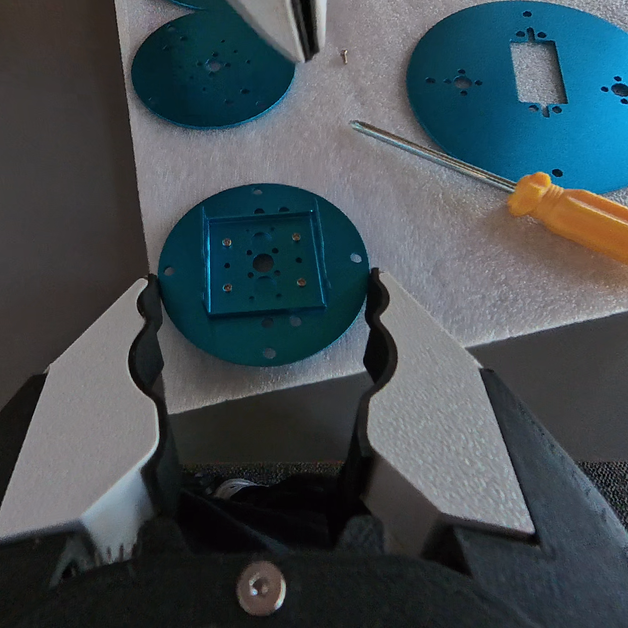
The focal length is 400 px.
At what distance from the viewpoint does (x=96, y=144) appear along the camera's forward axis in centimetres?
17.6

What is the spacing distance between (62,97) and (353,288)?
6.81 inches

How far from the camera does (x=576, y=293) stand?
0.540ft

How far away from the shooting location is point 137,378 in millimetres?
88

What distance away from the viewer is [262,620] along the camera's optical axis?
48 mm

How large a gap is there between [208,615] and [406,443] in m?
0.043

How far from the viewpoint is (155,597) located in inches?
1.88

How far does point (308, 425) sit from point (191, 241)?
0.082 metres

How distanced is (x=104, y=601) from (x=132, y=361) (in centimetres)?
5.1

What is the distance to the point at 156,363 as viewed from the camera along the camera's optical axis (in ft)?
0.345

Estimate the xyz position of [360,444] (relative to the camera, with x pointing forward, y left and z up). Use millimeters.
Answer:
(76, -8, -24)

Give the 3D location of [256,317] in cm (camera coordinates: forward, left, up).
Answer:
(14.3, 2.2, -0.2)

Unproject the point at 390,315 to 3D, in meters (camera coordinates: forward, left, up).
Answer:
(0.110, -0.019, 0.000)

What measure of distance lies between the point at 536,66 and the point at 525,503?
0.216 metres

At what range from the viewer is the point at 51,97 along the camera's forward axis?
0.604ft

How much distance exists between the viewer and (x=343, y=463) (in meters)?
0.139

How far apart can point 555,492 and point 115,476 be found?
0.237 ft

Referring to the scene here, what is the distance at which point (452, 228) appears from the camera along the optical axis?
0.171 m
